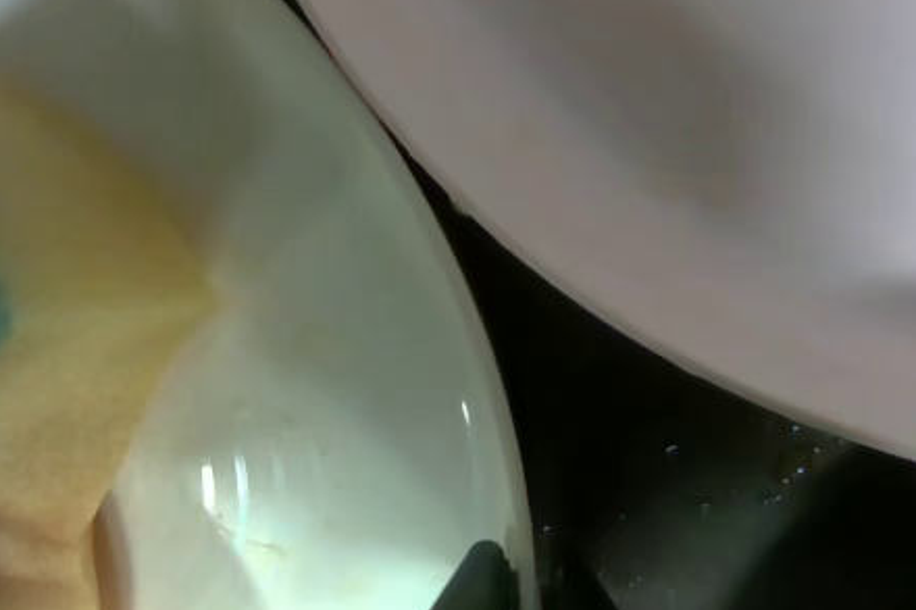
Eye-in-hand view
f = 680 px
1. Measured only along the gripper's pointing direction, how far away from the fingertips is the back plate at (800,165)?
0.9 cm.
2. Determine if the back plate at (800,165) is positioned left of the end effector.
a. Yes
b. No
b
